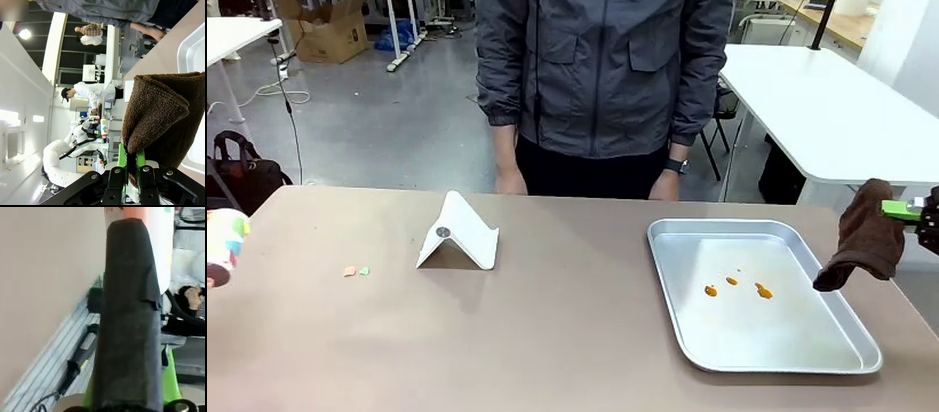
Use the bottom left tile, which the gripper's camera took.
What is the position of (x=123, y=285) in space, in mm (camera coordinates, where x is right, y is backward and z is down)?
(7, -125, -8)

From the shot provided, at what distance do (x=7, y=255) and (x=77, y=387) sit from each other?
69.6 centimetres

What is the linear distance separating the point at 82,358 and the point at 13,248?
0.644 m

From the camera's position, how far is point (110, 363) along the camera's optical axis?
0.104 m

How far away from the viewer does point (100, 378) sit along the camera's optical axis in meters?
0.102

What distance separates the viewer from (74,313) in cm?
96.0

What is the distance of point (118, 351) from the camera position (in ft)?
0.349

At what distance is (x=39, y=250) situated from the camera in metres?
0.432

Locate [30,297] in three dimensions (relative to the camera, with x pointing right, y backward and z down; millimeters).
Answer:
(-88, -421, -14)

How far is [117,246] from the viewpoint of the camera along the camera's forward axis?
5.63 inches

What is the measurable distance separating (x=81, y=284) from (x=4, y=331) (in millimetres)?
235

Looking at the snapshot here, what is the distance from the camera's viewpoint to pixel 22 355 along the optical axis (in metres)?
0.418

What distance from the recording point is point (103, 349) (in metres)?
0.109

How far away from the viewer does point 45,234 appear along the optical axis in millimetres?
443

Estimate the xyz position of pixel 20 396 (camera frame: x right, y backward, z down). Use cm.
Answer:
(-16.7, -69.2, 17.8)
